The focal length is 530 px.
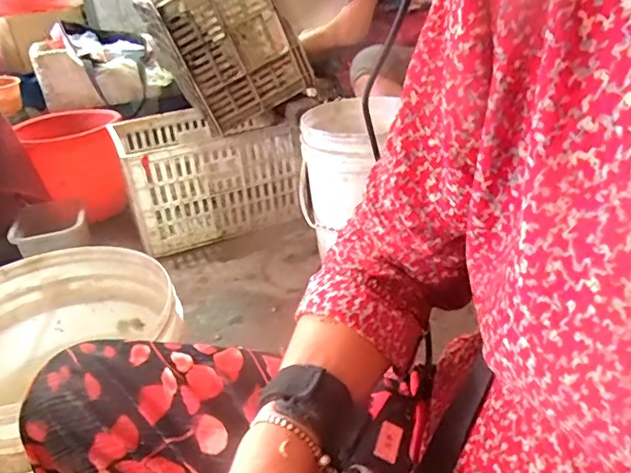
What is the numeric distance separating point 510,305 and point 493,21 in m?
0.124

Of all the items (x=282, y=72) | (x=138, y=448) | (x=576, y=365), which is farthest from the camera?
(x=282, y=72)

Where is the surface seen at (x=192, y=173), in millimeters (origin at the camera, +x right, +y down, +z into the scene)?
(-338, -172, 1447)

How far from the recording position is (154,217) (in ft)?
4.842

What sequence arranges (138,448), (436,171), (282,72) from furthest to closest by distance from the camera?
(282,72) > (138,448) > (436,171)

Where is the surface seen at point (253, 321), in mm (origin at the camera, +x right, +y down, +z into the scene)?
(-142, 194, 1202)

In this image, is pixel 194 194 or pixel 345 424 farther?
pixel 194 194

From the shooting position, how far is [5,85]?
1838 mm

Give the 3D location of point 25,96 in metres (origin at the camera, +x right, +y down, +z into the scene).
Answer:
(-1.092, -0.526, 1.986)

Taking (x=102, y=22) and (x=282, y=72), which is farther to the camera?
(x=102, y=22)

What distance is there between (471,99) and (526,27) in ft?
0.119

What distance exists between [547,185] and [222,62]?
1.179 metres

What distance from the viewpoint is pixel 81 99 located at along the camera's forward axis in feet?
6.157

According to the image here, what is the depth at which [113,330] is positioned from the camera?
2.676 ft

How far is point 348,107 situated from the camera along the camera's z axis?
4.411 feet

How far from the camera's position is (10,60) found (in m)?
2.075

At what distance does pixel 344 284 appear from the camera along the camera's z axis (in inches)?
13.59

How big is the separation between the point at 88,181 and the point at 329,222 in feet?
2.917

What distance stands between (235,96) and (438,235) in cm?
111.3

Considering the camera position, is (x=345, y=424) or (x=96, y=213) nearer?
(x=345, y=424)

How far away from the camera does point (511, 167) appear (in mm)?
244

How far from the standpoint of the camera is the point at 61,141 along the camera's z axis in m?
1.546

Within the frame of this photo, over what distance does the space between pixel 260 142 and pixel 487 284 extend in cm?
124.4
